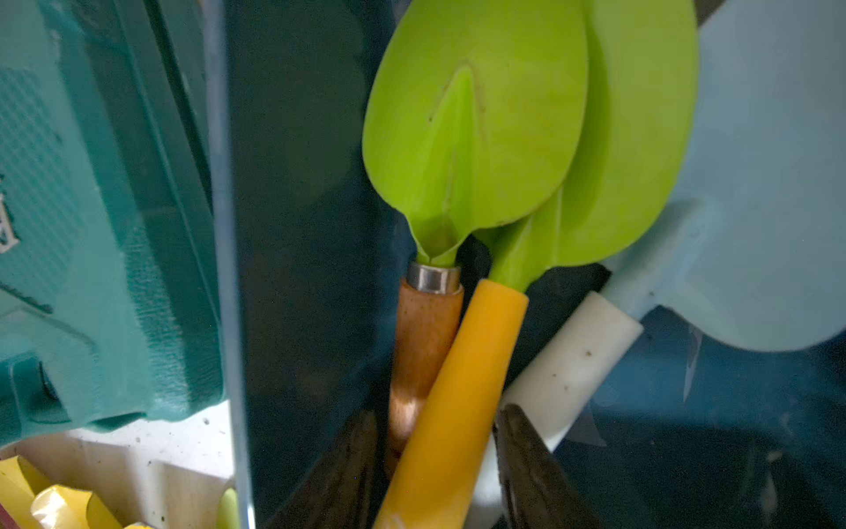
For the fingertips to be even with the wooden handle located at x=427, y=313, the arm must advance 0.015 m.
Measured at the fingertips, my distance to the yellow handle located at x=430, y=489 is 0.016 m.
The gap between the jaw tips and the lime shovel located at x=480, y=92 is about 0.098 m.
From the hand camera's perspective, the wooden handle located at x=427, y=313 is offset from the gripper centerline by 0.031 m up.
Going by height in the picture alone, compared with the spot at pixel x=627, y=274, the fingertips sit lower.
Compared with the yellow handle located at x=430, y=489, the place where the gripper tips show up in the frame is higher.
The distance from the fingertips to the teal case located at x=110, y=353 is 0.113 m.
